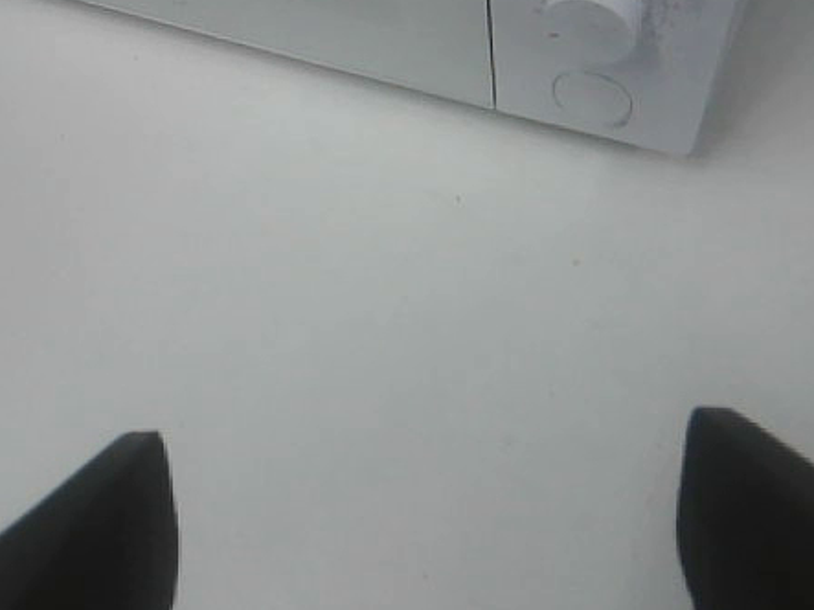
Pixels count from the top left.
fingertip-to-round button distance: 309 mm
